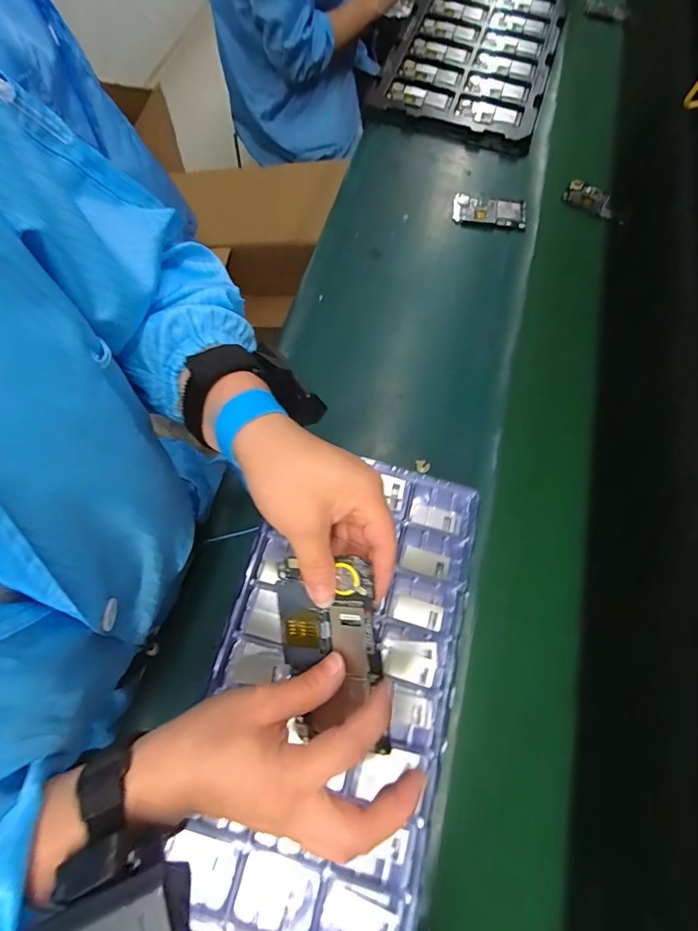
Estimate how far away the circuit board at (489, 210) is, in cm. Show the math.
Endpoints: (452, 208), (526, 216)
Real span ≈ 13.2 cm
Span in the image = √((526 - 452)² + (216 - 208)²) = 74 px
Focal length ≈ 440 px
Distance from the camera = focal length · real span / span in the image = 440 · 13.2 / 74 = 78.5 cm
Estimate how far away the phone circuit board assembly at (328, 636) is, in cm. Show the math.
Endpoints: (289, 557), (310, 740)
Real span ≈ 11.8 cm
Span in the image = √((310 - 289)² + (740 - 557)²) = 184 px
Distance from the camera = focal length · real span / span in the image = 440 · 11.8 / 184 = 28.2 cm
